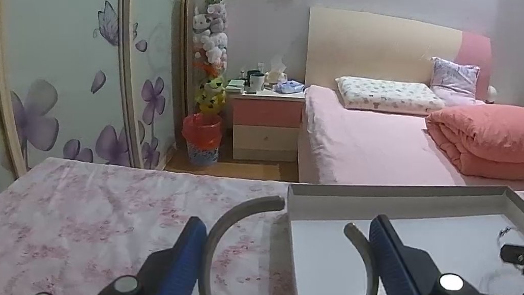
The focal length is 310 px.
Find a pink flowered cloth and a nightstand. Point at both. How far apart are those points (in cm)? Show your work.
Pink flowered cloth: at (71, 227), depth ≈ 28.4 cm
Nightstand: at (266, 117), depth ≈ 195.7 cm
Gap across the image ≈ 28.5 cm
Depth gap = 195.7 − 28.4 = 167.3 cm
Distance = √(gap across the image² + depth gap²) = √(28.5² + 167.3²) = 169.7 cm
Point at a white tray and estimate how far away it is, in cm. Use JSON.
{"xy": [456, 225], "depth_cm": 34.6}
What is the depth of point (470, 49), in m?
2.04
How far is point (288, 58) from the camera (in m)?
2.16
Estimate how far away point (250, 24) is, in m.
2.07
